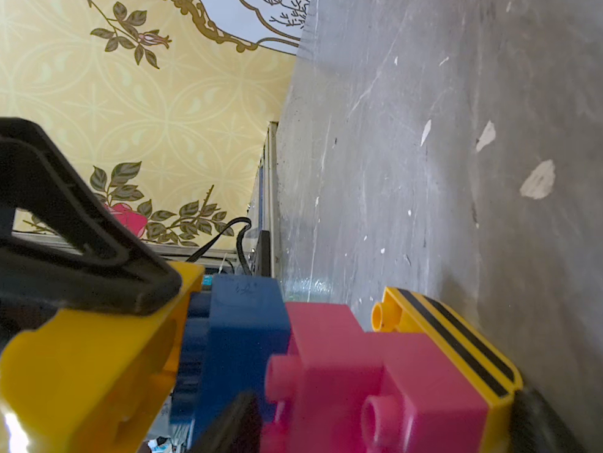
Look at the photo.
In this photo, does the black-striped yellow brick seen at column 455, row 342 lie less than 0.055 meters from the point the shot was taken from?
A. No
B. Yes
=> A
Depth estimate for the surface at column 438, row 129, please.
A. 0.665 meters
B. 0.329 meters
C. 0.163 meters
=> C
